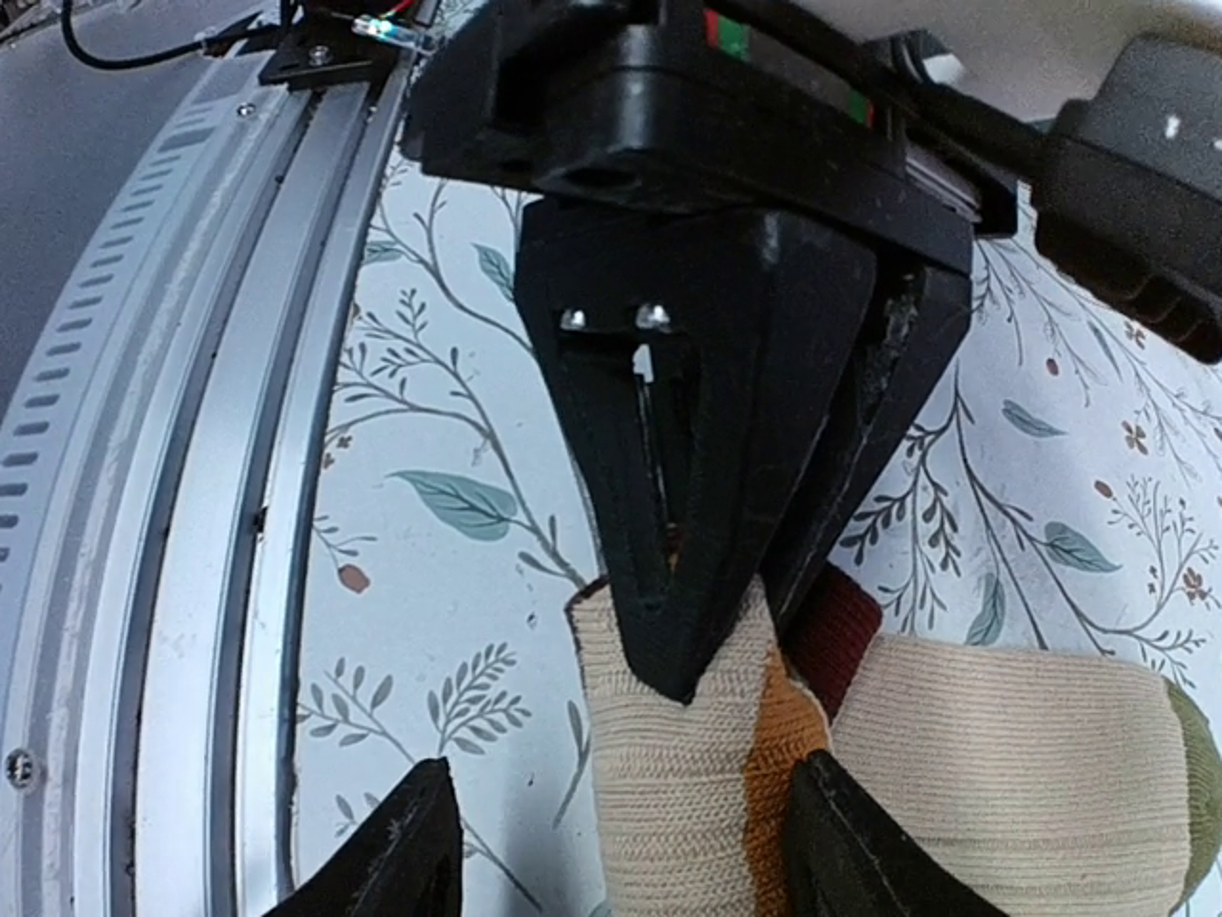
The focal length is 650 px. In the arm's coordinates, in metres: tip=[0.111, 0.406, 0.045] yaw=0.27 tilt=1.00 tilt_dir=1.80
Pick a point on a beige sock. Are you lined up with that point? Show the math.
Beige sock: pixel (690, 778)
Spot straight below the gripper: (620, 789)
Error right in the picture: about 0.011 m
Error up in the picture: about 0.001 m
Picture right, in the arm's axes = (cos(yaw), sin(yaw)) = (cos(0.27), sin(0.27)) = (0.964, 0.267)
Picture up, in the arm's axes = (-sin(yaw), cos(yaw)) = (-0.267, 0.964)
Move = error right * picture right + error up * picture up = 0.011 * (0.964, 0.267) + 0.001 * (-0.267, 0.964) = (0.010, 0.004) m
Goal = tip + move = (0.111, 0.406) + (0.010, 0.004) = (0.121, 0.410) m
Length of the move = sqrt(0.010^2 + 0.004^2) = 0.011 m
Lined up (within 0.02 m)? 0.011 < 0.02, so yes
